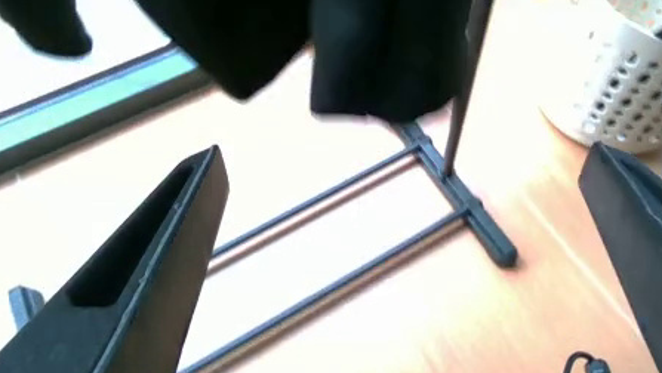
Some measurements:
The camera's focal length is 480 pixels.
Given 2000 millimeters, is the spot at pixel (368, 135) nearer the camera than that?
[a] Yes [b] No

[a] Yes

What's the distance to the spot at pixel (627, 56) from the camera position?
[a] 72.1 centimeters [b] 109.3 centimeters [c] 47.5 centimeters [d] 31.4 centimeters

[a] 72.1 centimeters

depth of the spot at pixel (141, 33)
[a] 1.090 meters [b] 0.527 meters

[a] 1.090 meters

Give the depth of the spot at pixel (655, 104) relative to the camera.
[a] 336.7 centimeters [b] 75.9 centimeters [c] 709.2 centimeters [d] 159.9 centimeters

[b] 75.9 centimeters

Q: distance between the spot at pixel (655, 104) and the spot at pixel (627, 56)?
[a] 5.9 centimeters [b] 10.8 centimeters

[b] 10.8 centimeters

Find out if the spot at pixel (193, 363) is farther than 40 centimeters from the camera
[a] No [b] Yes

[b] Yes

